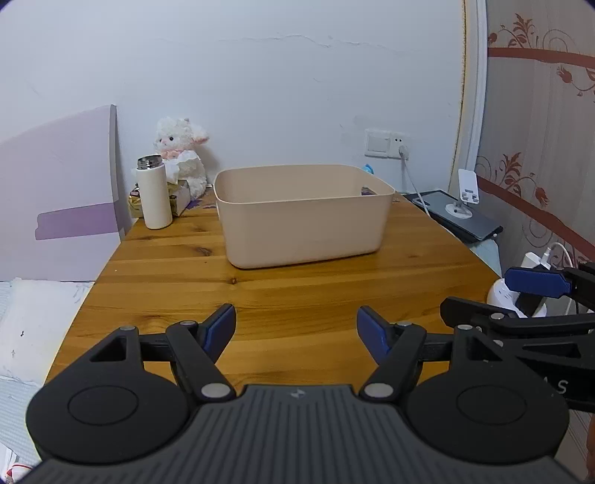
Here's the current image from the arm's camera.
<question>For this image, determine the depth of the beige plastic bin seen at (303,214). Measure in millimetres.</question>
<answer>391</answer>
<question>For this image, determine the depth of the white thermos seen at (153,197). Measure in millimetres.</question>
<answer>512</answer>
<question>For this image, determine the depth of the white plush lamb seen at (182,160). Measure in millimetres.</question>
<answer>632</answer>
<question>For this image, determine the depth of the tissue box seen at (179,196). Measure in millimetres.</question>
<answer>602</answer>
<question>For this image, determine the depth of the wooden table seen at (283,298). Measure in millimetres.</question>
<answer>379</answer>
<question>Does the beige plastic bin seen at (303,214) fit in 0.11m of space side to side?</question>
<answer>no</answer>
